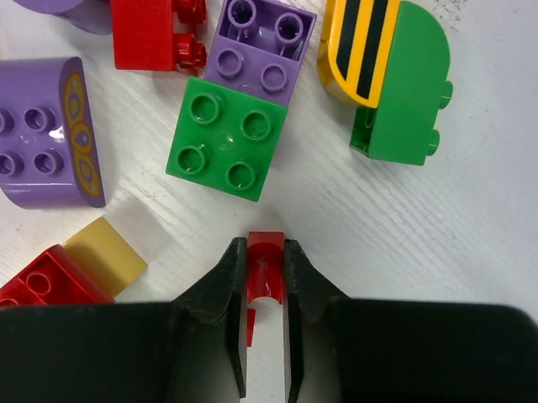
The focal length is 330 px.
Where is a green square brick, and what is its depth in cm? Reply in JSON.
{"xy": [229, 129], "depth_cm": 10.0}
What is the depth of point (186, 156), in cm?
10.3
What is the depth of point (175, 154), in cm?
10.2
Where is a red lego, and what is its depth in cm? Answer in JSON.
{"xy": [146, 42], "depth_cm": 10.0}
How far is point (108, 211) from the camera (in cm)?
14.9
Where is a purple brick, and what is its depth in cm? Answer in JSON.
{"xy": [49, 163], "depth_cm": 12.4}
